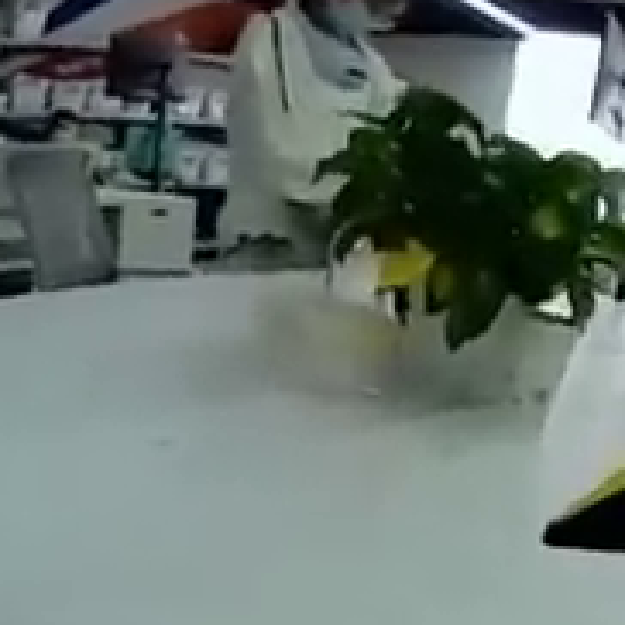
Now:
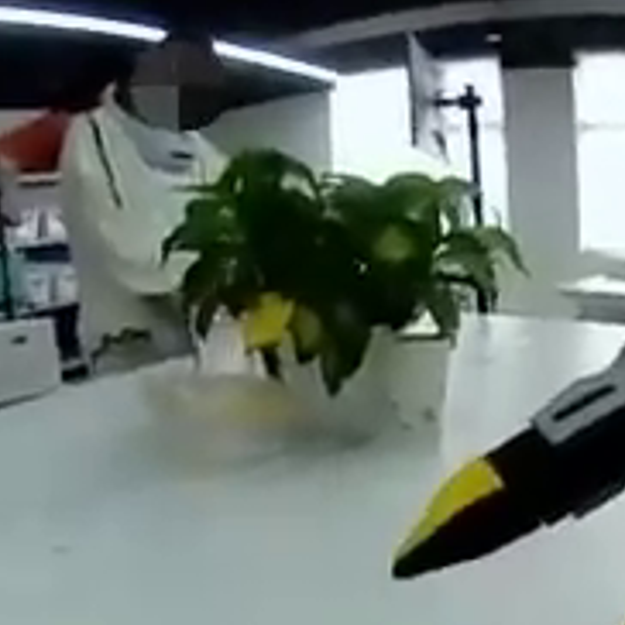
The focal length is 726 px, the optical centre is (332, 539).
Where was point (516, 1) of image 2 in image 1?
out of view
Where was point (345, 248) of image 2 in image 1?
[498, 213]
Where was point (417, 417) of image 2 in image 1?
[529, 394]
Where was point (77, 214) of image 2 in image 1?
[242, 107]
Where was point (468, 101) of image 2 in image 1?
out of view
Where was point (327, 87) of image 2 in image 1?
[517, 38]
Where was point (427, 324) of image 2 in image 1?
[562, 305]
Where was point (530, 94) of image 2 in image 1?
out of view
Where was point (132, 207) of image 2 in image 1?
[298, 114]
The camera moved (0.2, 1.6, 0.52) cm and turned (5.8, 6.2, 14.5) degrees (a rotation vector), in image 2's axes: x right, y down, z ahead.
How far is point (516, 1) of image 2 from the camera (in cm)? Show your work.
In image 1: out of view, so can't triangulate
Depth by eye ≈ 422.4 cm
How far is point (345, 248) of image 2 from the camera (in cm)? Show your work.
In image 1: (498, 213)
Lens distortion: too large to triangulate
Depth by eye ≈ 69.5 cm
